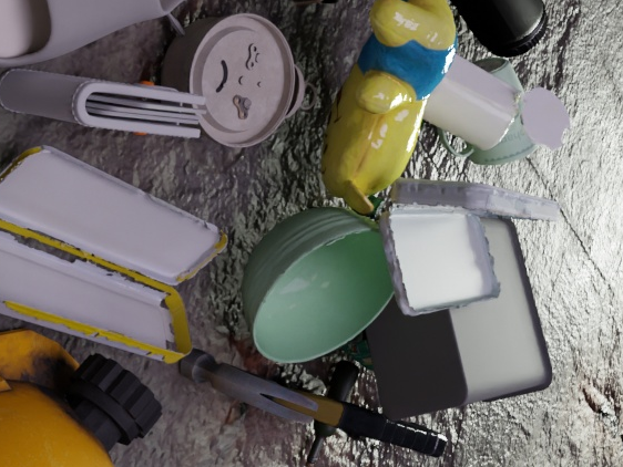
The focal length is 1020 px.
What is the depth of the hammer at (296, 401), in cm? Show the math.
Opposite edges: (179, 362), (442, 453)
Physical span parallel to the image plane ≈ 25.4 cm
Span in pixels = sqrt((442 - 179)^2 + (453 - 362)^2) = 278 px
Distance = focal length * physical span / span in pixels = 1020 * 25.4 / 278 = 93.2 cm
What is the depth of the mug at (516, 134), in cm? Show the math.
Opposite edges: (487, 56), (487, 165)
Physical span parallel to the image plane ≈ 12.1 cm
Span in pixels = 165 - 56 = 109 px
Distance = focal length * physical span / span in pixels = 1020 * 12.1 / 109 = 113.2 cm
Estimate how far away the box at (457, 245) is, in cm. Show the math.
Opposite edges: (378, 217), (560, 217)
Physical span parallel to the image plane ≈ 16.1 cm
Span in pixels = 560 - 378 = 182 px
Distance = focal length * physical span / span in pixels = 1020 * 16.1 / 182 = 90.2 cm
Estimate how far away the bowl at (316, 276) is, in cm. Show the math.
Opposite edges: (316, 207), (316, 358)
Physical span parallel to the image plane ≈ 13.2 cm
Span in pixels = 358 - 207 = 151 px
Distance = focal length * physical span / span in pixels = 1020 * 13.2 / 151 = 89.2 cm
